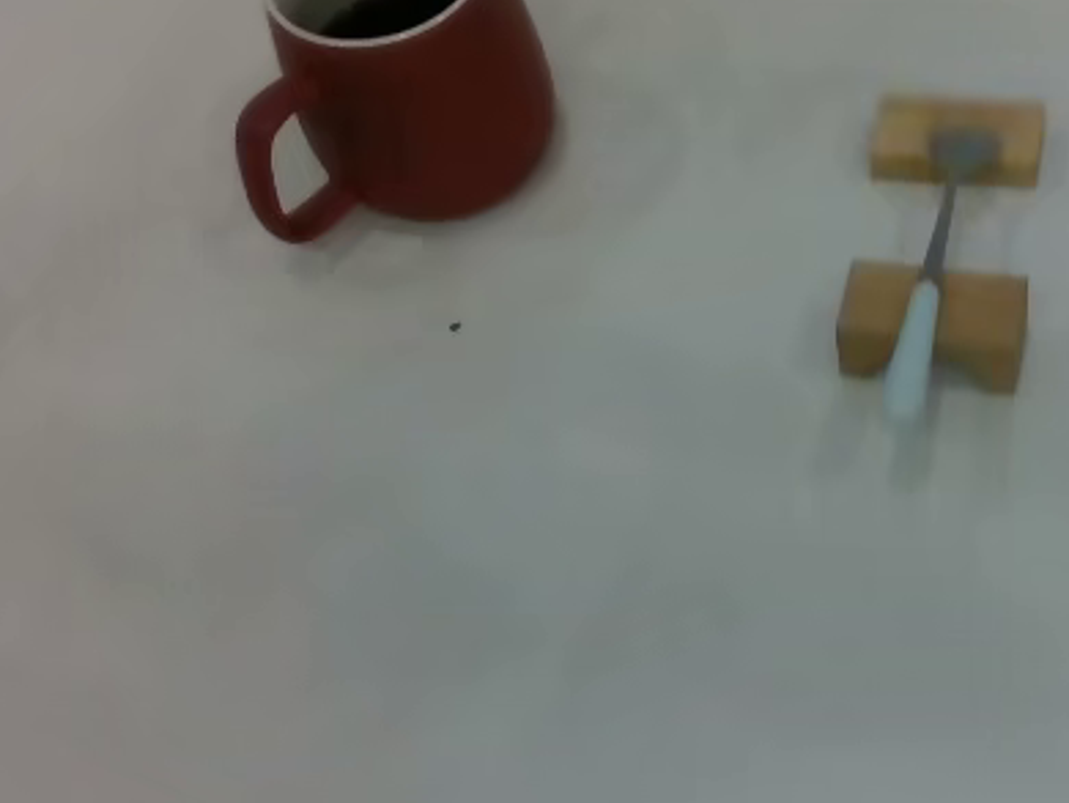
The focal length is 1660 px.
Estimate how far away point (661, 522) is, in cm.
54.6
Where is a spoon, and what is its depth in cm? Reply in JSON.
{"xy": [922, 289], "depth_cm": 54.6}
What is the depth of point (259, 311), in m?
0.60
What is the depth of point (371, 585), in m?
0.55
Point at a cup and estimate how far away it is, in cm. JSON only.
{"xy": [404, 72], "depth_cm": 56.2}
